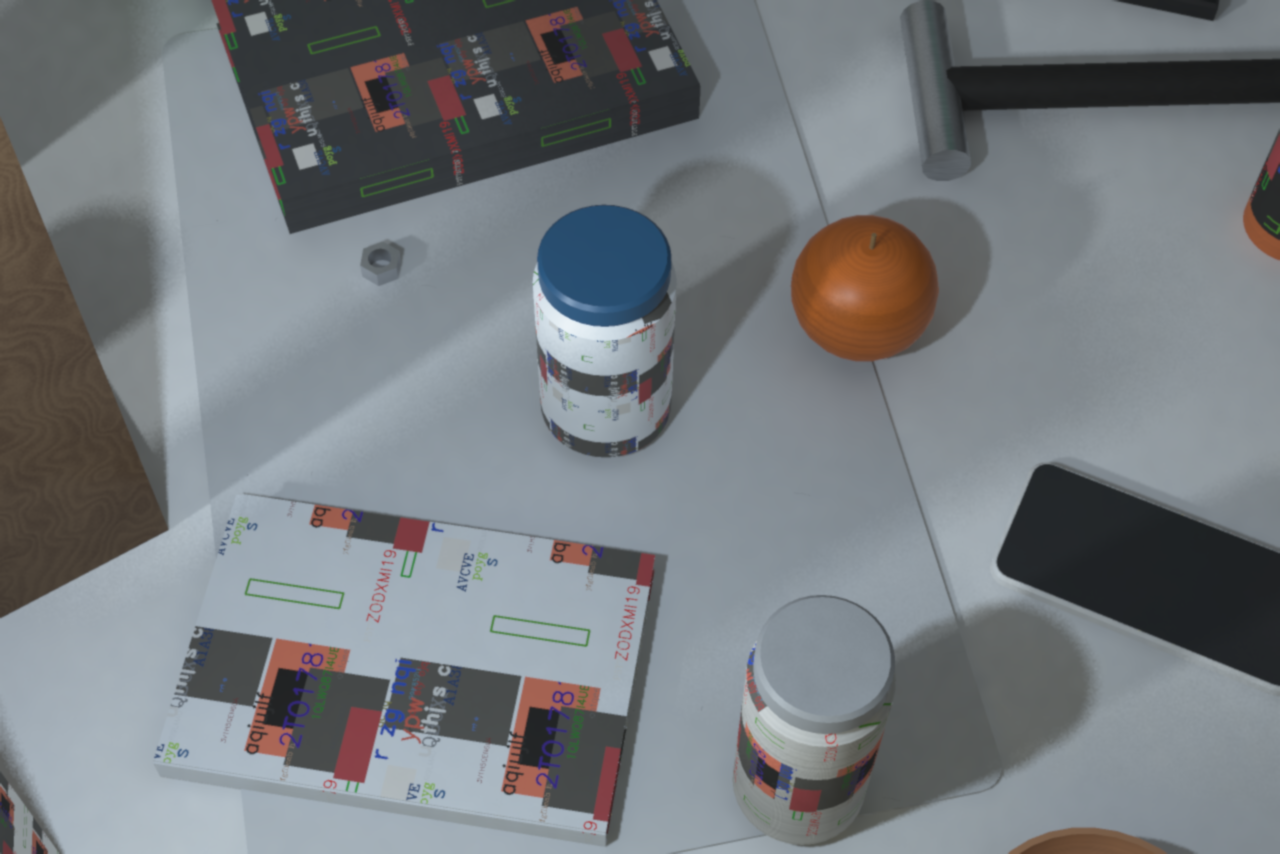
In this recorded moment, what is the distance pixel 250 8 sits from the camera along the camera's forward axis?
1.10 m

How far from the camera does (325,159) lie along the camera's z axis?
104.0 centimetres

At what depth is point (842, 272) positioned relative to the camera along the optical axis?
0.96m

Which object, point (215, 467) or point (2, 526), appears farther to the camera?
point (215, 467)

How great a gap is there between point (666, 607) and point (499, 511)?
9.7cm

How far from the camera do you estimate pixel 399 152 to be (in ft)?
3.42

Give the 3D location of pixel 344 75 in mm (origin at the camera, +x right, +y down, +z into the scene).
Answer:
(-162, -193, 1072)

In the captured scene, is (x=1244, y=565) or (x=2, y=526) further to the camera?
(x=1244, y=565)

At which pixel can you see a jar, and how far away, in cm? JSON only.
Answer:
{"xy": [812, 718], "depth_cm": 75.6}

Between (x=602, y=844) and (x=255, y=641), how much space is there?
187 mm

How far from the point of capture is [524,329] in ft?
3.34

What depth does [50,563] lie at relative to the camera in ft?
3.02

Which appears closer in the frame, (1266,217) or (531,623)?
(531,623)

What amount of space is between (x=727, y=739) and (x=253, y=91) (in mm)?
445

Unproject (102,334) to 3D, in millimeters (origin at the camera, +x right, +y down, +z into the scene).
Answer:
(-280, -48, 1016)

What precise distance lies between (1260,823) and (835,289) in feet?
1.04

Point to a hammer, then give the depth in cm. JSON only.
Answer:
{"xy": [1050, 87], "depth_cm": 108.3}

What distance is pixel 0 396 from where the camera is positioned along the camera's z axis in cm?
80.9

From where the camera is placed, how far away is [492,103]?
3.484 ft
